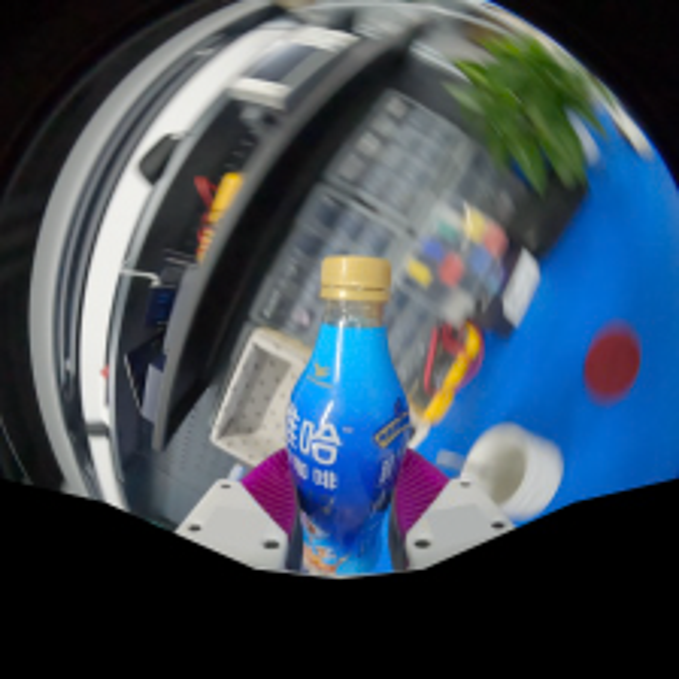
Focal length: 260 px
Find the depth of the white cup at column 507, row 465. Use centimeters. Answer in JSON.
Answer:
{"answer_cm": 19.1}
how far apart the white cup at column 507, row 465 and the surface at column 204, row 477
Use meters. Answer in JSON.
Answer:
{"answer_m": 1.003}
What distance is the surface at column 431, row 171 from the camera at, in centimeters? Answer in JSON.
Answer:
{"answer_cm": 40.5}
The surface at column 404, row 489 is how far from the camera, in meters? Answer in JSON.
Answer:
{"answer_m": 0.094}
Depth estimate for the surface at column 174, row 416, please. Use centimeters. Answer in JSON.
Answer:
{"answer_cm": 47.0}
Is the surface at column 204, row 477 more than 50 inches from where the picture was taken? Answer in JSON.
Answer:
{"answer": false}
